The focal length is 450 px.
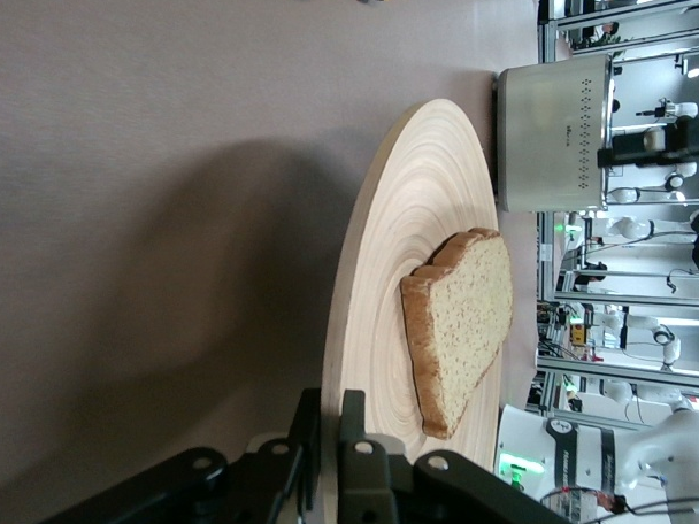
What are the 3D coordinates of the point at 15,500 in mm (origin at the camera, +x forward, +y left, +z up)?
(144, 107, -76)

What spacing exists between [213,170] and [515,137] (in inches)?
26.05

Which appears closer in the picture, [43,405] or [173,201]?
[43,405]

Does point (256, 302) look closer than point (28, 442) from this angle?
No

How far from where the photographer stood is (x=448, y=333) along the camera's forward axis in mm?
273

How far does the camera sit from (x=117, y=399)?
17.4 cm

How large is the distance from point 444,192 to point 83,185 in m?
0.20

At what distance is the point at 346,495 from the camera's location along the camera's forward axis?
93 mm

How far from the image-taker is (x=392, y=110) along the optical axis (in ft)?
1.29

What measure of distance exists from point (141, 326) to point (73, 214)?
0.05 m

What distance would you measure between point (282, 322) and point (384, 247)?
81mm

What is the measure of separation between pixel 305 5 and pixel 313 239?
5.69 inches

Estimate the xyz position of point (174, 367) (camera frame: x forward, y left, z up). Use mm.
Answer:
(197, 77, -46)

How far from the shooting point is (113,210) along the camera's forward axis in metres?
0.17

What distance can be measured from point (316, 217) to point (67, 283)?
0.16 meters

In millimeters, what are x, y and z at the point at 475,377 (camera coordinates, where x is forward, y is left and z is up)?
(309, -88, -81)

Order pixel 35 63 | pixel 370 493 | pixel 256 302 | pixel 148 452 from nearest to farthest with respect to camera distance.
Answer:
pixel 370 493, pixel 35 63, pixel 148 452, pixel 256 302

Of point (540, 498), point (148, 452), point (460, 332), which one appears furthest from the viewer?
point (540, 498)

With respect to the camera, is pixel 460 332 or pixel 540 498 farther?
pixel 540 498

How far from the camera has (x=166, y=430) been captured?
0.634 ft

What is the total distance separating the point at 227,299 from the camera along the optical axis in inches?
8.81

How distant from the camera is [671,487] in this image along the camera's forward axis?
0.70 metres

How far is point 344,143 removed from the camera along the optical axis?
32.1cm
